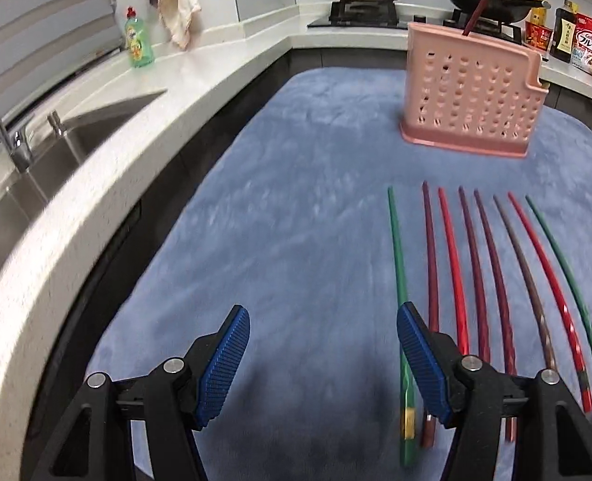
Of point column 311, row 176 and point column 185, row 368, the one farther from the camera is point column 311, row 176.
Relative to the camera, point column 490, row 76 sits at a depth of 22.3 cm.
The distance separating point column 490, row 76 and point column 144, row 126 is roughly 42.9 cm.
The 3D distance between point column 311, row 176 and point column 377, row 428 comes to 24.2 cm.
